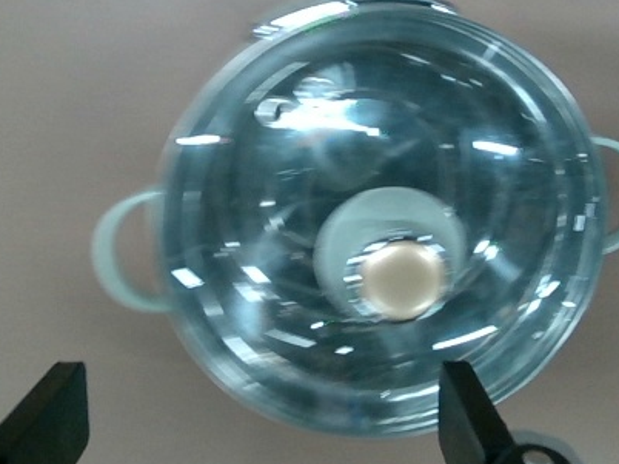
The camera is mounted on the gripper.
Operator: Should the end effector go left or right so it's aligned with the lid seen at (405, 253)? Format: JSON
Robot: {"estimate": "right"}
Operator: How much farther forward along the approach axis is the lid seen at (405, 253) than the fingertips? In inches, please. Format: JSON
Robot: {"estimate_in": 3.6}
